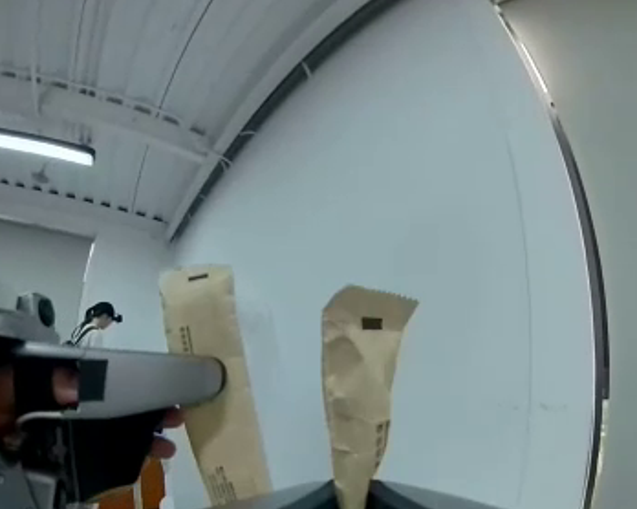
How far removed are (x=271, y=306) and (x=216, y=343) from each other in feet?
3.21

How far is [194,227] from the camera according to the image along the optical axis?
118.07 inches

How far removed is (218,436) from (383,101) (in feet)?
3.56

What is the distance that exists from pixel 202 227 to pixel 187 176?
74.1 cm

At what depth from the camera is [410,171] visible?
730 millimetres

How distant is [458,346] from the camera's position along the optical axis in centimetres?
45.6

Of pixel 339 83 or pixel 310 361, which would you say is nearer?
pixel 310 361

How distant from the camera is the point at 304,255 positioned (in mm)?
1015

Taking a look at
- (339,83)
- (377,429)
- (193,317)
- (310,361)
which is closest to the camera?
(377,429)

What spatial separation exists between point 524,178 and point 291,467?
1006 mm

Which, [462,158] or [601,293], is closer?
[601,293]

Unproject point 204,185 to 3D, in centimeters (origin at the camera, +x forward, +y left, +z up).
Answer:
(289.3, 116.9, 73.7)

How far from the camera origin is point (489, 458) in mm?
323

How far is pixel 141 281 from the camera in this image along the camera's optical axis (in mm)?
3653

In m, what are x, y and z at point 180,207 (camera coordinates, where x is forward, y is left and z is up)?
(3.338, 1.658, 0.616)

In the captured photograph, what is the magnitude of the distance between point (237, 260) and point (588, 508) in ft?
5.56

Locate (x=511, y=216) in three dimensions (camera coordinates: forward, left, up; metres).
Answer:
(0.468, -0.360, 0.091)

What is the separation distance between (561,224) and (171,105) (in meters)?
2.64

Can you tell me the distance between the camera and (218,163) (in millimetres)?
2571

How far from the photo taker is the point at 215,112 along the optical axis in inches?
87.67

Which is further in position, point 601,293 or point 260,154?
point 260,154

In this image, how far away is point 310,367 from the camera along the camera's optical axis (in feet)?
2.60

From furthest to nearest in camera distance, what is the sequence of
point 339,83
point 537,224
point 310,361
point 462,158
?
1. point 339,83
2. point 310,361
3. point 462,158
4. point 537,224
